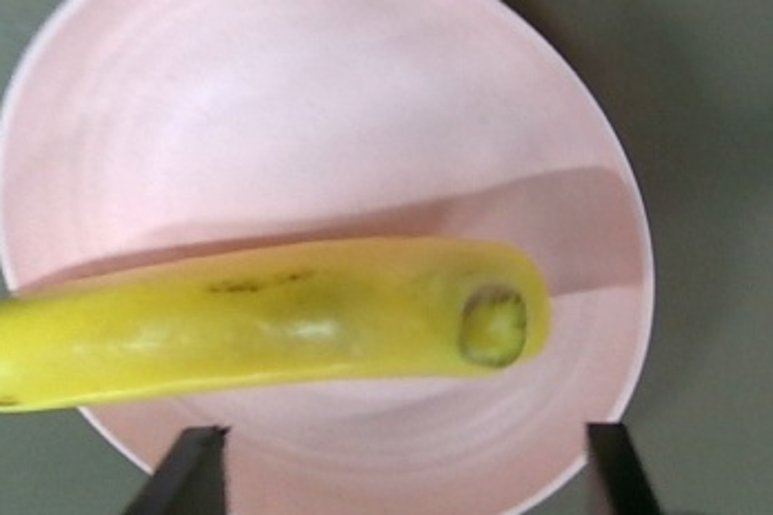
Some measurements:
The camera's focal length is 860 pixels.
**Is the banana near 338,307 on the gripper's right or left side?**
Left.

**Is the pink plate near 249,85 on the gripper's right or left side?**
Left.

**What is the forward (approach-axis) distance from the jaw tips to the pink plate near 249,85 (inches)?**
3.8 inches.

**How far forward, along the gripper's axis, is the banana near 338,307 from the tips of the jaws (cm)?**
5.5 centimeters.

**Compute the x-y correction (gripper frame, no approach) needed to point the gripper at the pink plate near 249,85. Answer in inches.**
Left 2.0 inches, up 2.6 inches.

